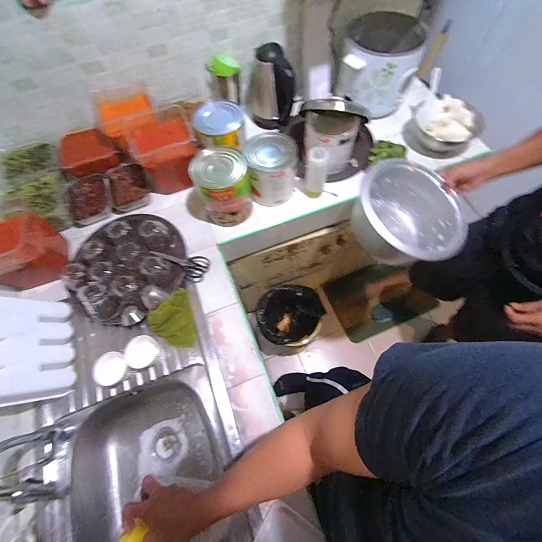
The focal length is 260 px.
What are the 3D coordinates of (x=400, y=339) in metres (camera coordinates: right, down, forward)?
(0.746, 0.395, 1.512)

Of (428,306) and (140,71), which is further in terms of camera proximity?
(428,306)

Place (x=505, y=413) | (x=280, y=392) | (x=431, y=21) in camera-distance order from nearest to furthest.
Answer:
(x=505, y=413)
(x=280, y=392)
(x=431, y=21)

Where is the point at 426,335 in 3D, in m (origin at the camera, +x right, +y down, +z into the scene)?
(0.855, 0.352, 1.447)

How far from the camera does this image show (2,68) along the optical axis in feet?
2.417

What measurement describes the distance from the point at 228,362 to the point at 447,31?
2.245 m

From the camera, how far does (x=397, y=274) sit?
1450 millimetres

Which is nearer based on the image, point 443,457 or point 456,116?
point 443,457

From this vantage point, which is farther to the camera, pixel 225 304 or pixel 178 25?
pixel 178 25

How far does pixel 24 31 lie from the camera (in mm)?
696

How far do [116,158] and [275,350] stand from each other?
1.138 meters

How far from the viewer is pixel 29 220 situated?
68.6 cm

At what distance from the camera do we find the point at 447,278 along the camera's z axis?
0.972 meters

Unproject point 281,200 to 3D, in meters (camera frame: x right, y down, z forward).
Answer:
(0.032, -0.224, 0.834)

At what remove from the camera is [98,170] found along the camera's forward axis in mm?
890

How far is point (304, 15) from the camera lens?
0.861 m

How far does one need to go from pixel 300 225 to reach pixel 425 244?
492 mm

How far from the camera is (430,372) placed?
19.7 centimetres

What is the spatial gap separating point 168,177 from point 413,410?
36.32 inches

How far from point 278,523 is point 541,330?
69.2cm

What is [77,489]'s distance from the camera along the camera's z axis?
0.609 metres

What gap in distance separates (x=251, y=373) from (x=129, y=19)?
103.9 centimetres

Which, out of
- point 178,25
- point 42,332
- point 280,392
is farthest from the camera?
point 280,392
